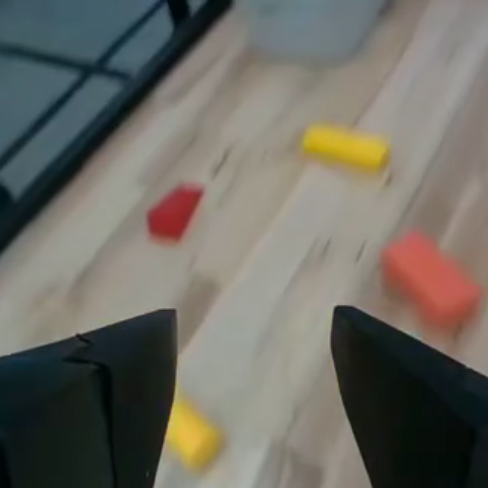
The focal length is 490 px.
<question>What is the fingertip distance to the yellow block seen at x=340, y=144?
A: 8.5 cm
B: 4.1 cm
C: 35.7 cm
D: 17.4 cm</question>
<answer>C</answer>
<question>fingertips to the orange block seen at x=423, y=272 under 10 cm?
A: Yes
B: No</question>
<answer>B</answer>
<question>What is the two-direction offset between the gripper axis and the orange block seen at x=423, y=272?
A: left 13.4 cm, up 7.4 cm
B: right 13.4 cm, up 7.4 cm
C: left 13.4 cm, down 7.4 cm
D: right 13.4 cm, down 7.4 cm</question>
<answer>D</answer>
